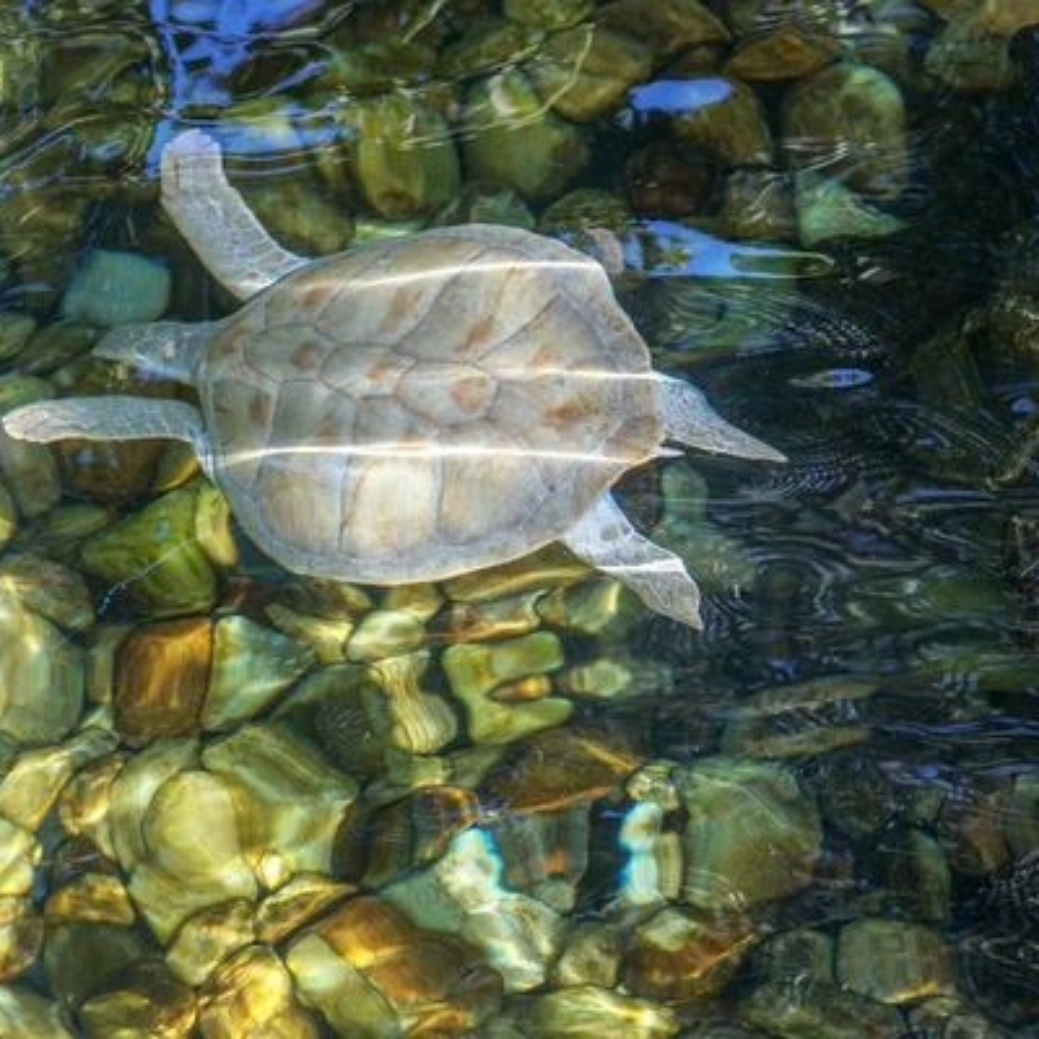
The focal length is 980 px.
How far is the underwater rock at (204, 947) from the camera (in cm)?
286.7
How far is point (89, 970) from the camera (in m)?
2.88
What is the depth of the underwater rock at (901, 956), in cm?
260.7
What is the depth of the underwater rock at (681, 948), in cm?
270.3
